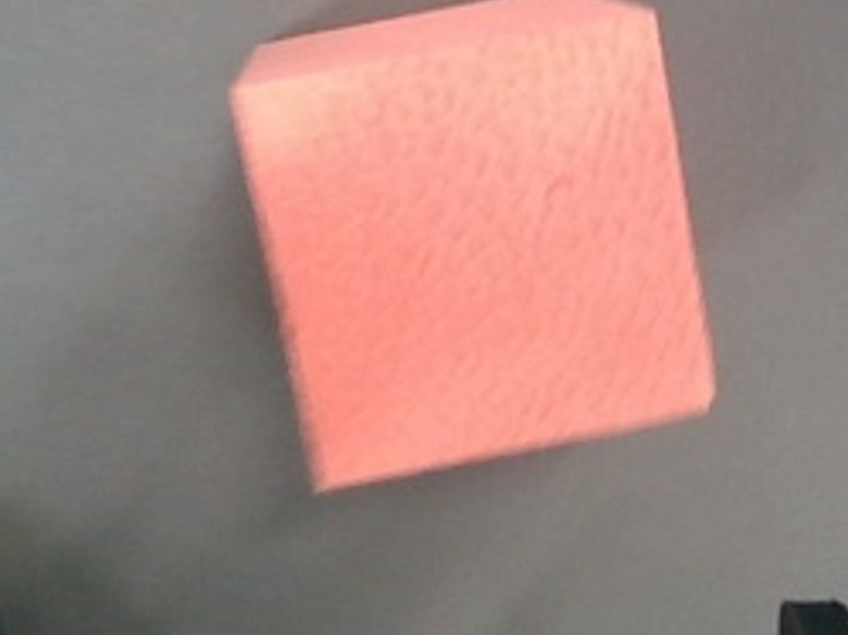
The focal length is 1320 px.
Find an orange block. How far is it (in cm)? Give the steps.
Position in the image: (459, 168)
Edge pixels: (274, 270), (684, 193)
Apparent size = √((684 - 274)² + (270 - 193)²) = 417 px
True size ≈ 6.0 cm
Depth = focal length × true size / apparent size = 1320 × 6.0 / 417 = 19.0 cm
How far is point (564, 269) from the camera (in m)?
0.192
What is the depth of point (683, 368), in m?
0.194
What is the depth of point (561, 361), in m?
0.194
